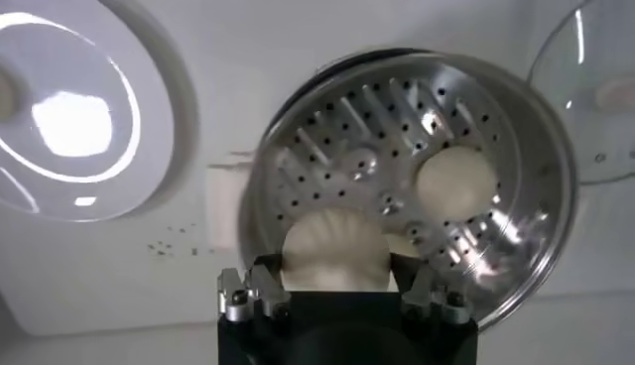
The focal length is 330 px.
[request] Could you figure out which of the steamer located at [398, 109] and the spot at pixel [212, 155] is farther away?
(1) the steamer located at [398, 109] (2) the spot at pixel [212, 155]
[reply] 2
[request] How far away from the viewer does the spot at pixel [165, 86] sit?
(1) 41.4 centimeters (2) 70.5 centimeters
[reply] 1
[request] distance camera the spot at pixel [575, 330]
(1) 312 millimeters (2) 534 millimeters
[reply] 2
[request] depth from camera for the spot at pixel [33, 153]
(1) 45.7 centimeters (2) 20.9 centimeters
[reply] 1
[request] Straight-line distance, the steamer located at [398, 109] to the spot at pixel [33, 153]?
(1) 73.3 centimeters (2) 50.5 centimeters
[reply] 2
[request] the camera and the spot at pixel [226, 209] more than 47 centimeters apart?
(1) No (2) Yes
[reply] 1
